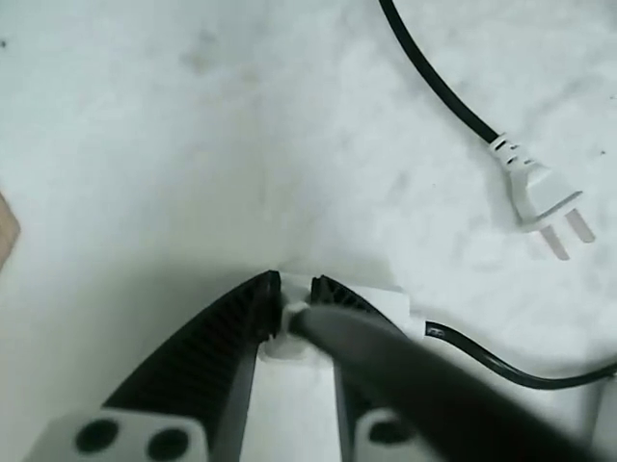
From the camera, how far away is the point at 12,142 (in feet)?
0.508

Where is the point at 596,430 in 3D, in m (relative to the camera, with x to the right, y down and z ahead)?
(0.098, 0.070, 0.153)

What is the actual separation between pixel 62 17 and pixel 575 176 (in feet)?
0.687

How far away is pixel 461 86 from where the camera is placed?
0.583ft

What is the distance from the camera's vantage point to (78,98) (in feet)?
0.525

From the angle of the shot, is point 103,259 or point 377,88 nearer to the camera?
point 103,259

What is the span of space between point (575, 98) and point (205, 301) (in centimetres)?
16.9

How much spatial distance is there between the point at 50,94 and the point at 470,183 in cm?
16.1

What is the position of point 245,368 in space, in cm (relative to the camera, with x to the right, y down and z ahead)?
(-1.7, 3.2, 10.1)

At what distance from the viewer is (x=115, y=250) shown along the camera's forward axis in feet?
0.501

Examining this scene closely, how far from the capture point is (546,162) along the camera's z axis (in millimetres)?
176

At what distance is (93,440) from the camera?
7.1 cm

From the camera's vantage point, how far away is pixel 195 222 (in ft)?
0.516

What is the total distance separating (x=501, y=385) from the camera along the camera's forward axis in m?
0.160

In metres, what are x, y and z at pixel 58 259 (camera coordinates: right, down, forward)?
(-0.089, 0.010, 0.150)

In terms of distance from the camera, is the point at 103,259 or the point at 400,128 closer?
the point at 103,259

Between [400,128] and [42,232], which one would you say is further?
[400,128]

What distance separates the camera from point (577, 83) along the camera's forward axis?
0.183 meters

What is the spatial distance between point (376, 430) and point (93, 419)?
0.049 meters

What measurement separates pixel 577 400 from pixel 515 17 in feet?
0.513

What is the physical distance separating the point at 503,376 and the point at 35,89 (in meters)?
0.200
